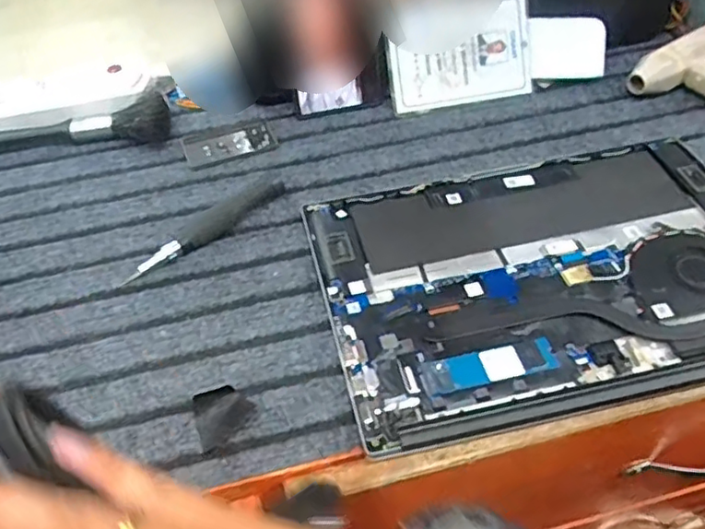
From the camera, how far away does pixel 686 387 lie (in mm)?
383

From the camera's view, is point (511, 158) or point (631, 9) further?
point (631, 9)

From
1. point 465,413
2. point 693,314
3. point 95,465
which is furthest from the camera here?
point 693,314

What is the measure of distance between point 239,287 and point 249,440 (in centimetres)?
12.1

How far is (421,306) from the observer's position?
415mm

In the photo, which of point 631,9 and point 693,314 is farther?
point 631,9

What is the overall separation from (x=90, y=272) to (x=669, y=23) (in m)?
0.600

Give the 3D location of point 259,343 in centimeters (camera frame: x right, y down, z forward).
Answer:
(-6.3, 5.3, 41.7)

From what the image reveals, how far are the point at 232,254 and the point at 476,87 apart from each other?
0.288 metres

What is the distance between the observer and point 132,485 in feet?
0.694

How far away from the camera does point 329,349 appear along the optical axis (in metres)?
0.411

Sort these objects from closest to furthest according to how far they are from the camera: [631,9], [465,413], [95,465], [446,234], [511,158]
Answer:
[95,465] < [465,413] < [446,234] < [511,158] < [631,9]

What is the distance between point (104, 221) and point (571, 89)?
440 millimetres

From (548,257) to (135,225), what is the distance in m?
0.319

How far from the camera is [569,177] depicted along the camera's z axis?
0.492 meters

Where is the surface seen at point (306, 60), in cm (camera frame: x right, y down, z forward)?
(-4.2, -18.4, 55.9)

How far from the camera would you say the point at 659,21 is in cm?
63.4

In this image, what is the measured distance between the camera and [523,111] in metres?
0.582

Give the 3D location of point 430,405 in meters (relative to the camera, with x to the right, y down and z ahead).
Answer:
(0.046, 0.083, 0.368)

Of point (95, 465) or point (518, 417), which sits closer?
point (95, 465)

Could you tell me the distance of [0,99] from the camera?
0.582 m

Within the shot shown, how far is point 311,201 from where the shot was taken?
0.505 m

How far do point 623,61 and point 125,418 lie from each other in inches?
22.27
